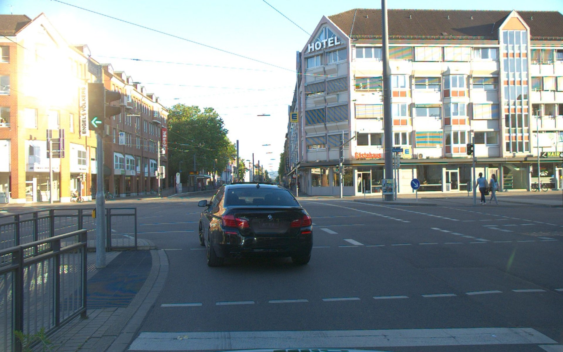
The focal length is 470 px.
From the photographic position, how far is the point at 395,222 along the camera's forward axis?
16.9 m

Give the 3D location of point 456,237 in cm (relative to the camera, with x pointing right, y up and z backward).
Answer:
(467, -167, -1296)

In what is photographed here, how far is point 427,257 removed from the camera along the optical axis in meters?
9.48

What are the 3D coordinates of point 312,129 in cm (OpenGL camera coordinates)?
(310, 492, -5552)

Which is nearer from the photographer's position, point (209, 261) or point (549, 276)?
point (549, 276)

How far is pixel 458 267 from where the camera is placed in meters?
8.40

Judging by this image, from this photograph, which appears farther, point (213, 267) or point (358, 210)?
point (358, 210)

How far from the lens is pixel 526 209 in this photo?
21805 mm

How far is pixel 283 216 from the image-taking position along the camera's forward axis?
303 inches

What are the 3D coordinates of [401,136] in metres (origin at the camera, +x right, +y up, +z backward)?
(12.78, 3.89, -52.58)

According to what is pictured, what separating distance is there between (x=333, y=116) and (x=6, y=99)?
35013 mm

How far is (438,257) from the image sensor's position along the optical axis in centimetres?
942

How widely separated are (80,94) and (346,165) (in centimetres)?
3292

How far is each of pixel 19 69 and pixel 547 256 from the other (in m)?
54.2

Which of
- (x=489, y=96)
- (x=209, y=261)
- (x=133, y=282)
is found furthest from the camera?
(x=489, y=96)

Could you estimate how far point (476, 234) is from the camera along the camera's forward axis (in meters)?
13.5

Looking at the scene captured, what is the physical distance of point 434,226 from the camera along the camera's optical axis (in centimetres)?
1551

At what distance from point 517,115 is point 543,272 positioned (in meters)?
53.2

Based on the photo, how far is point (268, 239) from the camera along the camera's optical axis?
767 cm

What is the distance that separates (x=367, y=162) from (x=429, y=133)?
8185 mm

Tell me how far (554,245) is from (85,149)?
2214 inches

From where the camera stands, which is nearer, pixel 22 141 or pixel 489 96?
pixel 22 141

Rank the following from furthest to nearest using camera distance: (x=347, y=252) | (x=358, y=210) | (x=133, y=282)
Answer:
(x=358, y=210) > (x=347, y=252) > (x=133, y=282)
